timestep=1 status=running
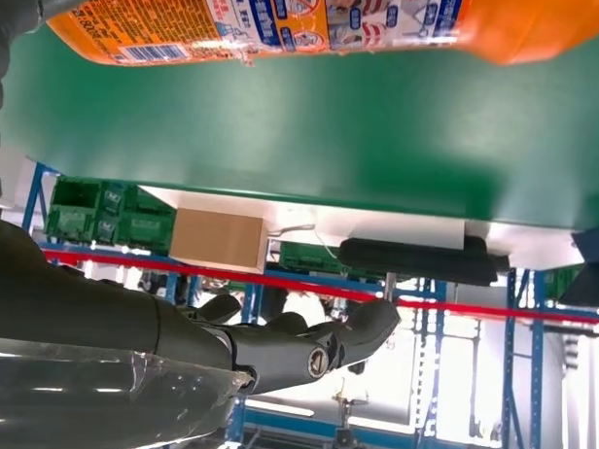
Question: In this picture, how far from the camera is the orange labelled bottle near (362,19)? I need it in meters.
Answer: Approx. 0.178 meters.

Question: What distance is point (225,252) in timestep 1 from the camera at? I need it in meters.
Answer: Approx. 0.966 meters.

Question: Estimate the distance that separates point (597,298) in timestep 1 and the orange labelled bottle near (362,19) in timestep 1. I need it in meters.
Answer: Approx. 0.608 meters.

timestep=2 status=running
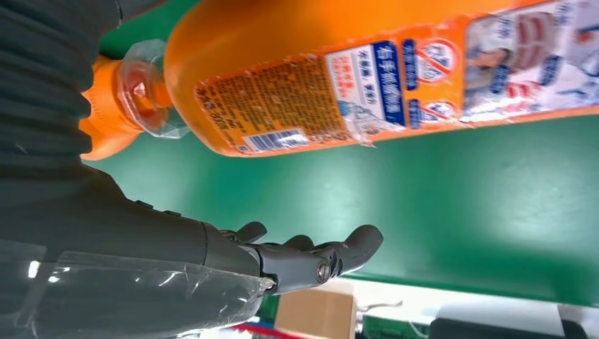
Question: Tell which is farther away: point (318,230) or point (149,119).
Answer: Point (318,230).

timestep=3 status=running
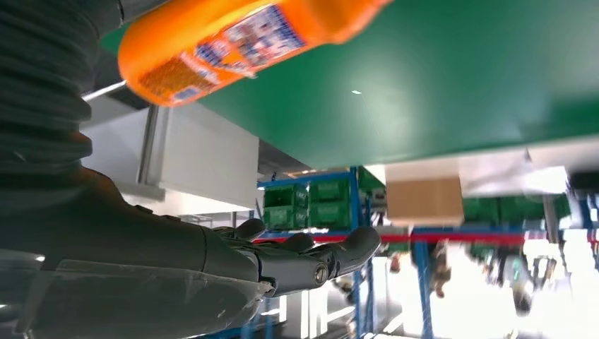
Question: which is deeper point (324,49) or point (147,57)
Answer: Point (324,49).

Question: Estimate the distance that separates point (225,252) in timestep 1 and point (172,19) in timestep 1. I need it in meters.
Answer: Approx. 0.811 meters.

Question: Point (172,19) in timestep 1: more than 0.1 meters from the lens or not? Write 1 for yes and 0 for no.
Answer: 1

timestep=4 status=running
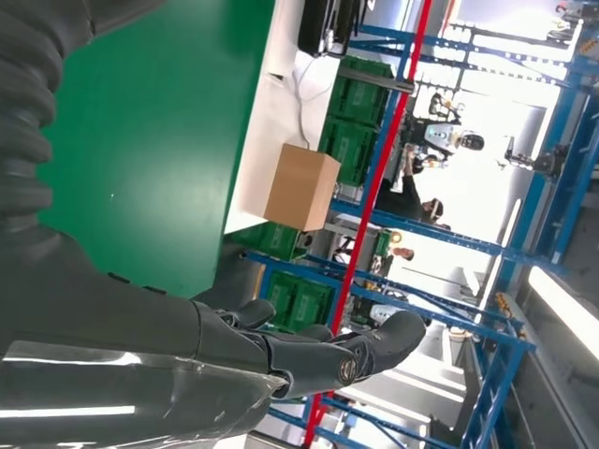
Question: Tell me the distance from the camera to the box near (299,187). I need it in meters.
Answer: Approx. 1.050 meters.

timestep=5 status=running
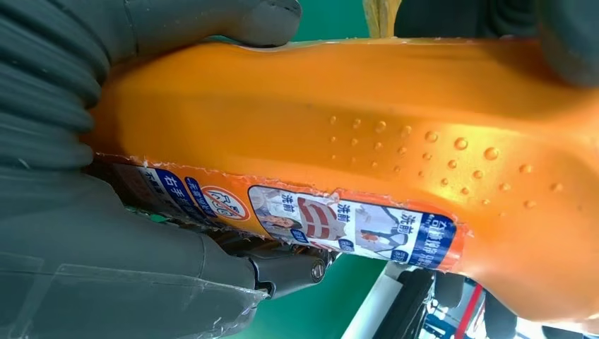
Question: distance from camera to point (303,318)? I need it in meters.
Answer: Approx. 0.500 meters.

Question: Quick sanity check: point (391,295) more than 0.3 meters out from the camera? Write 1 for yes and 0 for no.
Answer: 1

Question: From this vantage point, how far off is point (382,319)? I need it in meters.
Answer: Approx. 0.668 meters.

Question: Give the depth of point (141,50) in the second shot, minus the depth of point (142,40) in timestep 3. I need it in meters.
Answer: -0.071 meters.

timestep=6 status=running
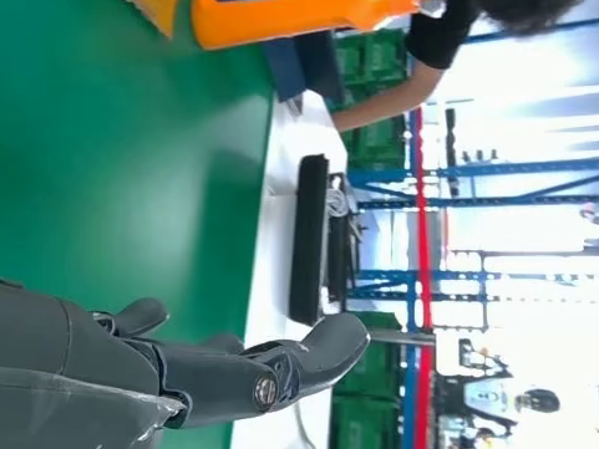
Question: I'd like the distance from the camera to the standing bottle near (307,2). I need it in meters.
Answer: Approx. 0.602 meters.

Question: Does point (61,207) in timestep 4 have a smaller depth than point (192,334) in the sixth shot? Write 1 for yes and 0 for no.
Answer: 1

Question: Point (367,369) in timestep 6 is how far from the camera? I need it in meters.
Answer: Approx. 2.339 meters.

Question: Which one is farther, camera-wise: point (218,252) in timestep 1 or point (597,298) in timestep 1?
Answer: Point (218,252) in timestep 1.

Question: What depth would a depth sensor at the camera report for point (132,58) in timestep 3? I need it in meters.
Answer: Approx. 0.270 meters.

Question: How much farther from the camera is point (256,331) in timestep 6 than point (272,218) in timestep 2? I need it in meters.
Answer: 0.360 meters.

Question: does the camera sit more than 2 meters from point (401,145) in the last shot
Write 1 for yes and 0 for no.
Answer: 1

